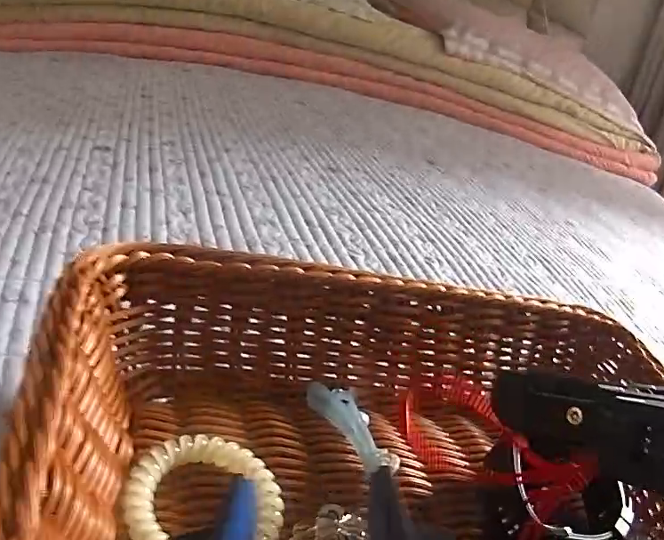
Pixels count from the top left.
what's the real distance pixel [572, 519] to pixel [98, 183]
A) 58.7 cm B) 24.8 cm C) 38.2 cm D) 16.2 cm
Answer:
C) 38.2 cm
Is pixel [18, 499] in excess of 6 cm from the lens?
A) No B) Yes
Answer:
B) Yes
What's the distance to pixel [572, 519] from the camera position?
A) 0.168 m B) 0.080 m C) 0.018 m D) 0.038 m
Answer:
A) 0.168 m
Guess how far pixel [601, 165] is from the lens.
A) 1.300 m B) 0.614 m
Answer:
A) 1.300 m
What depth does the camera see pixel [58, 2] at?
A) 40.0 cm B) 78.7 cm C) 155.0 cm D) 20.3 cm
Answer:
B) 78.7 cm
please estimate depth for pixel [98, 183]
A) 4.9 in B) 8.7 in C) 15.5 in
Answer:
C) 15.5 in
